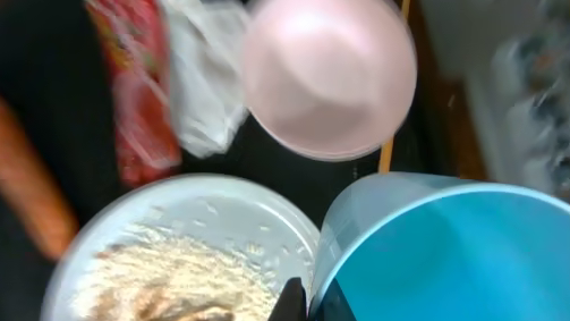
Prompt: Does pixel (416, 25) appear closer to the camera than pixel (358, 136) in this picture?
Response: No

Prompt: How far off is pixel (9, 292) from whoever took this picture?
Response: 25.1 cm

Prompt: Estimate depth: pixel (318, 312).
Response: 7.6 cm

